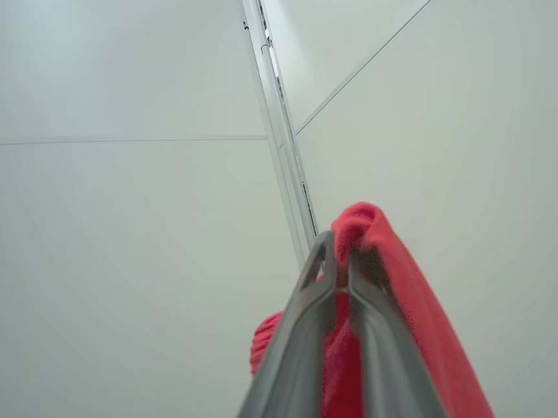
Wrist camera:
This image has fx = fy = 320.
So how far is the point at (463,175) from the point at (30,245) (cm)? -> I'd say 82.6 centimeters.
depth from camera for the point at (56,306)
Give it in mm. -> Somewhere near 641 millimeters.
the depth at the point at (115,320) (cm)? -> Maybe 66.6 centimeters.
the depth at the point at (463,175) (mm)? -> Depth: 597 millimeters.
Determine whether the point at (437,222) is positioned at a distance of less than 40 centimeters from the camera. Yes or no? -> No
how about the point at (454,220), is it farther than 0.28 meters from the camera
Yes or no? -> Yes
